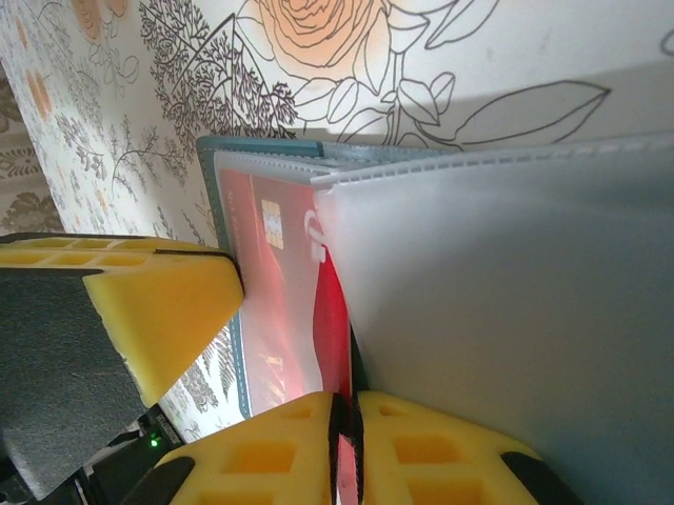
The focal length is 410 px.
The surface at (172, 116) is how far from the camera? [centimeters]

13.8 cm

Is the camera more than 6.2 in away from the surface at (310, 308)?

nope

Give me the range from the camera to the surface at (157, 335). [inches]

3.9 in

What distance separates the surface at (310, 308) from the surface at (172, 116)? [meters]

0.088 m

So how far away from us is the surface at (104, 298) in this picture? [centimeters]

9.0 cm

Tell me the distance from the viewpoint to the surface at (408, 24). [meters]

0.061 m

